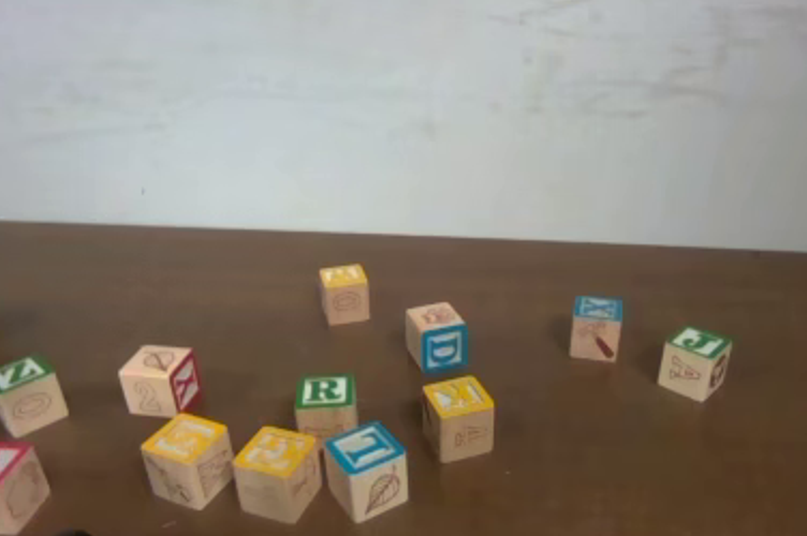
Prompt: Ignore everything else; how wide is the wooden letter block seen at 368,459 (centimeters)? Reply in plain English.
Response: That'd be about 3.8 centimeters.

Prompt: What's the z-distance of the wooden letter block seen at 368,459 from the camera (centimeters)? Reply in plain English.
Response: Maybe 32.7 centimeters.

